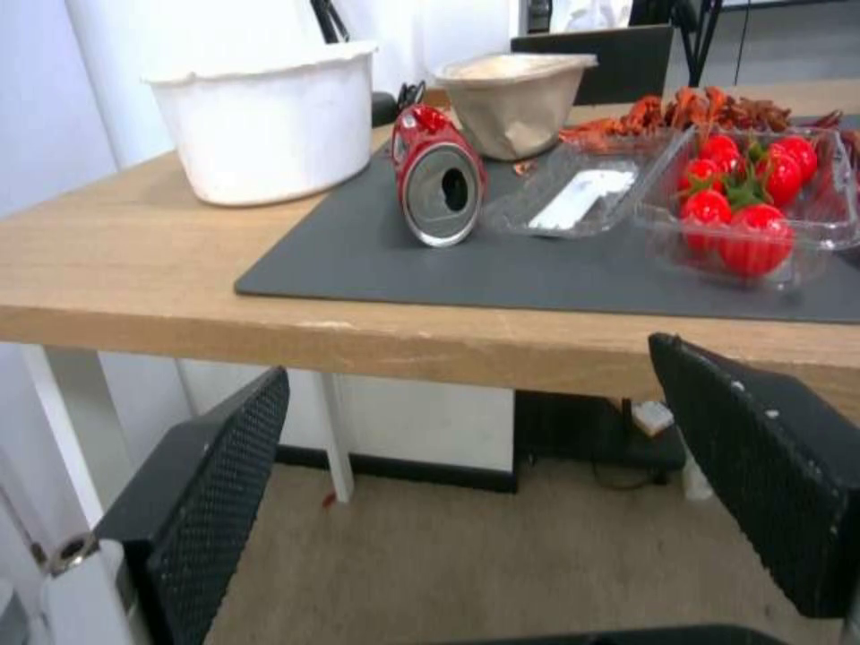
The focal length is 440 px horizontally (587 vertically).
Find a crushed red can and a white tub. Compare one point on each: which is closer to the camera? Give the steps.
Crushed red can: at (440, 171), depth ≈ 28.6 cm
White tub: at (264, 133), depth ≈ 37.9 cm
Compare the depths: 28.6 < 37.9
Answer: crushed red can
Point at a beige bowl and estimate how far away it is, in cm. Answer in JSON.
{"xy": [511, 99], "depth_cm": 40.4}
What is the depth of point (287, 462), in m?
1.306
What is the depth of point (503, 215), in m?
0.317
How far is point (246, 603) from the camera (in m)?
1.001
